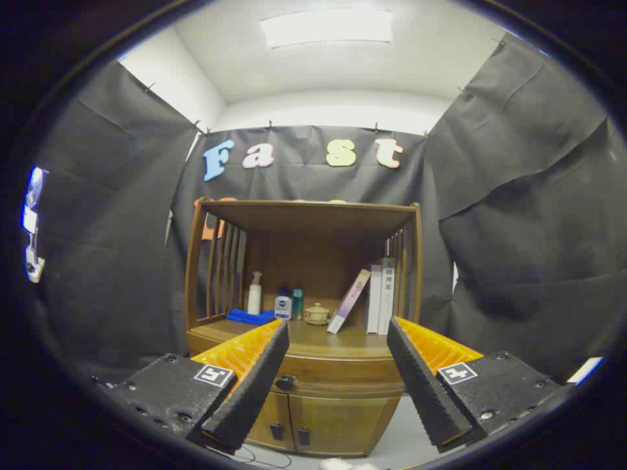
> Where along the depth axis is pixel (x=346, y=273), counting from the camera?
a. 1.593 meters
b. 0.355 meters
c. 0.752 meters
c
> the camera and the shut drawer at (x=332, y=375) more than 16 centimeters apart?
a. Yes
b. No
a
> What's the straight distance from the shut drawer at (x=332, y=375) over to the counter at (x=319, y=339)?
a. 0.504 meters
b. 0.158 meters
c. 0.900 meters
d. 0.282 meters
b
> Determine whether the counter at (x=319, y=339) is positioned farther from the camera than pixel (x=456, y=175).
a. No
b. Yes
a
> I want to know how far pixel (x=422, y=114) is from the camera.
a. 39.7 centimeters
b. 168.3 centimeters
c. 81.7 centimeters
b
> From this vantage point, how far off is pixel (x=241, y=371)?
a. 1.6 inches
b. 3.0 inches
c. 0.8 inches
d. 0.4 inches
b
